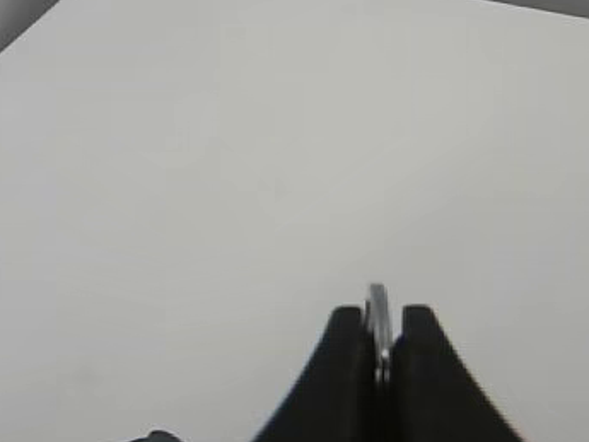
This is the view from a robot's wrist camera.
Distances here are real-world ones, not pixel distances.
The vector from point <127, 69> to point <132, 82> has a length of 2cm.
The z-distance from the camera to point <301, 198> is 48cm.
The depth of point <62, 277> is 53cm.
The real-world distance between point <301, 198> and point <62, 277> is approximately 16cm.
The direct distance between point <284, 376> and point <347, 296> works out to 5cm.
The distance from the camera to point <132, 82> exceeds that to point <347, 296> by 22cm.
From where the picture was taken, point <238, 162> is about 53cm away.
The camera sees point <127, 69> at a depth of 66cm.
